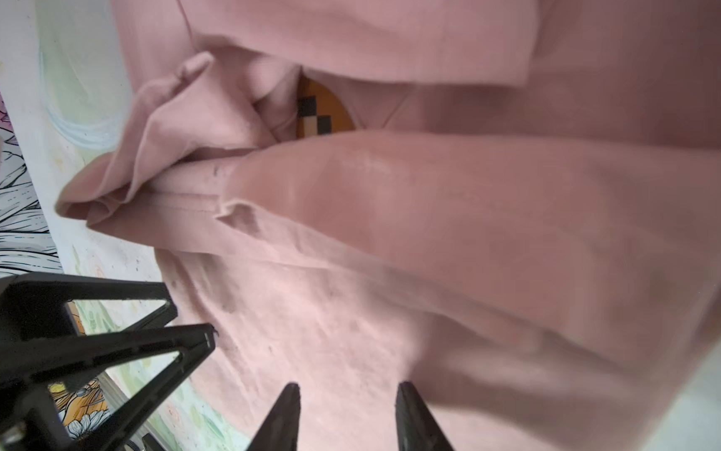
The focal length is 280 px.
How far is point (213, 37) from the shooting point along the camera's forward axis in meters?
0.092

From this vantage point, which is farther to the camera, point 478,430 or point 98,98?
point 98,98

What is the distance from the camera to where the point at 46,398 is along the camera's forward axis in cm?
9.2

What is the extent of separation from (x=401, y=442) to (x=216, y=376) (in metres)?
0.146

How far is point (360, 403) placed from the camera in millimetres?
123

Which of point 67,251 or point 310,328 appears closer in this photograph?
point 310,328

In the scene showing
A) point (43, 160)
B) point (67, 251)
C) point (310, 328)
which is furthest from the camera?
point (67, 251)

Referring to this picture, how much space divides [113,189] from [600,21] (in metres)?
0.168

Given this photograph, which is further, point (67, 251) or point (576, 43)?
point (67, 251)

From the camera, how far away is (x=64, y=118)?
0.835 ft

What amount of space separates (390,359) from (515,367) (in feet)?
0.139

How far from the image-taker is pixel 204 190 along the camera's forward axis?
0.348 ft

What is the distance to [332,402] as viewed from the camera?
0.131m

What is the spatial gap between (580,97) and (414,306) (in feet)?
0.224

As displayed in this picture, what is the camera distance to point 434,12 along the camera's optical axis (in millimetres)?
64

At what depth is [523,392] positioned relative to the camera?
89mm

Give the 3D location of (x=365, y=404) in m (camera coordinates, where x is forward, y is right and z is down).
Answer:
(0.122, 0.002, 0.075)

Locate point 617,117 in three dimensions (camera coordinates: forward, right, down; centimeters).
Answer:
(6.8, 5.9, -2.3)

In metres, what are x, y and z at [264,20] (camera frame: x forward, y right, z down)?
(0.081, -0.027, -0.054)

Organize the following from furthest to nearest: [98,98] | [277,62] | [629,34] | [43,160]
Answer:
[43,160] → [98,98] → [277,62] → [629,34]

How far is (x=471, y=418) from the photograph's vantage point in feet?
0.324

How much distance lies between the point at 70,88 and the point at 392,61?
30.7 cm
